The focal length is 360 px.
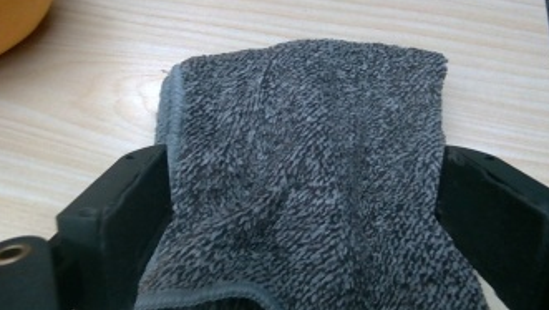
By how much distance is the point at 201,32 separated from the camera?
0.203 metres

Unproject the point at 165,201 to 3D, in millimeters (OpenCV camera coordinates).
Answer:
(-28, 12, 91)

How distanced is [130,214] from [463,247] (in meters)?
0.075

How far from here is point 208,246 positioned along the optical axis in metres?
0.121

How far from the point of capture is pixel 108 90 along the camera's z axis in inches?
7.32

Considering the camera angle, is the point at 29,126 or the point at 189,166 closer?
the point at 189,166

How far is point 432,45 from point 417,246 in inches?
4.91

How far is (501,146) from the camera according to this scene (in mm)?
174

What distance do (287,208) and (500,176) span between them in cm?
7.1

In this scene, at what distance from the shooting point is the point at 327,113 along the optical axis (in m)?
0.139

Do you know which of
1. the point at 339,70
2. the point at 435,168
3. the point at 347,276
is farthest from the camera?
the point at 339,70

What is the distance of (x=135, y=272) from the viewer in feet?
0.250

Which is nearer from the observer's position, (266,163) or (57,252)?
(57,252)

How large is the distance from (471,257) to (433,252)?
0.044m

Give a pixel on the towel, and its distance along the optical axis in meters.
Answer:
[309, 106], 0.139 meters

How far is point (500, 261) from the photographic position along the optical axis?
0.074 metres

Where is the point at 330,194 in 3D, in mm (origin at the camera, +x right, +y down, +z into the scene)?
(19, 14, 125)

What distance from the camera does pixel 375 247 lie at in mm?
133
